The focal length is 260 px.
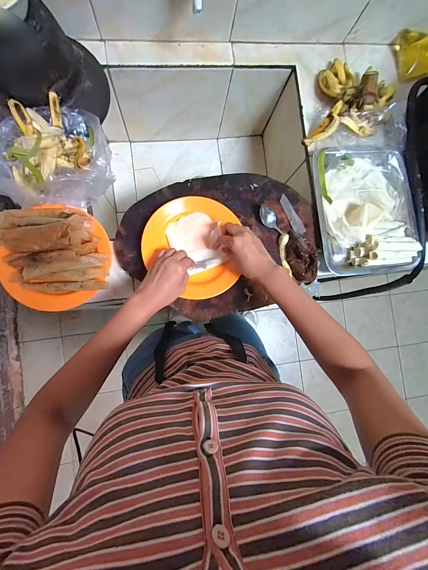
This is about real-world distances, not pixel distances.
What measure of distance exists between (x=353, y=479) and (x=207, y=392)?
0.136 metres

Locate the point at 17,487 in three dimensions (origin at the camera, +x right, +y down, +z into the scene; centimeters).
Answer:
(-20.0, 20.6, 26.5)

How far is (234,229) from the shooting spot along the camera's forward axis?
492 millimetres

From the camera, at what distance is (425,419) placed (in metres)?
1.555

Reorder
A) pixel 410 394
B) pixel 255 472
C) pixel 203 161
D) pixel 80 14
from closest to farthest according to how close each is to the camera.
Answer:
1. pixel 255 472
2. pixel 80 14
3. pixel 203 161
4. pixel 410 394

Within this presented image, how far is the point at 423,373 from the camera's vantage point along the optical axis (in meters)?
1.486

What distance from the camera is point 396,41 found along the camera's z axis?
673 millimetres

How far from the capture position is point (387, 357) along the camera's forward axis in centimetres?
153.2

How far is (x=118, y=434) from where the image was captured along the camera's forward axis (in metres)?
0.228

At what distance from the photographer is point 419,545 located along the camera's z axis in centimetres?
15.0

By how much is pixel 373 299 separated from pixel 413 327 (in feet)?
1.038

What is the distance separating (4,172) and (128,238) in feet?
0.907

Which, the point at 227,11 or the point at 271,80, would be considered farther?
the point at 271,80

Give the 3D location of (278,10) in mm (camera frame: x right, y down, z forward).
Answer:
(145, -617, 585)

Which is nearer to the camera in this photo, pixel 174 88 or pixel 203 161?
pixel 174 88

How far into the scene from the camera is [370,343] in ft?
4.718

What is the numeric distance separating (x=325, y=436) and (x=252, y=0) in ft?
2.673

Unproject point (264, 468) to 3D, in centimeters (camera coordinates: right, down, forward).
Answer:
(3.7, 13.6, 19.3)

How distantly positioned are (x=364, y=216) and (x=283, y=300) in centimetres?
30.7

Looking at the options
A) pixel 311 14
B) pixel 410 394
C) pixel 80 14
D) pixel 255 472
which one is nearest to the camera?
pixel 255 472

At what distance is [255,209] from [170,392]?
17.83 inches

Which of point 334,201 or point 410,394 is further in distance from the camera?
point 410,394

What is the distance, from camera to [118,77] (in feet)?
2.044
